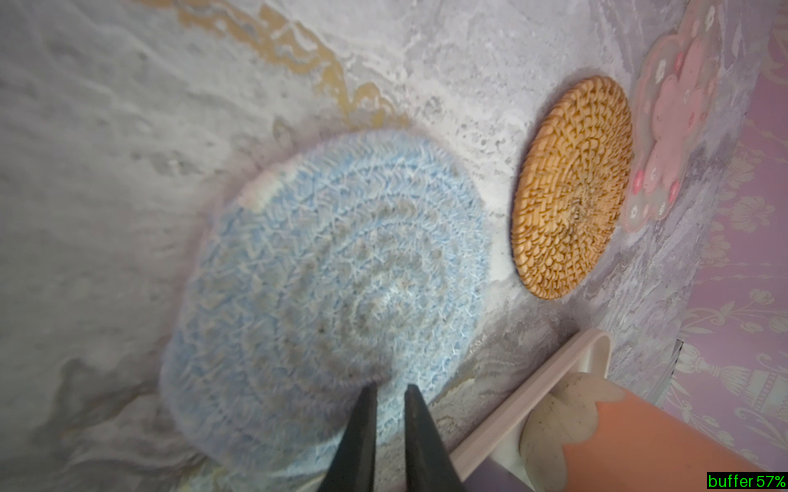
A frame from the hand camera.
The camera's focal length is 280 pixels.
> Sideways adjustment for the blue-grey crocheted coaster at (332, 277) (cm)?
1.7 left
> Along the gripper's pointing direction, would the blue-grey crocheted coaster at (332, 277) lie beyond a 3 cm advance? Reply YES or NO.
NO
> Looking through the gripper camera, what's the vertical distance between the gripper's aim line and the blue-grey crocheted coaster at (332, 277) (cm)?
3.9 up
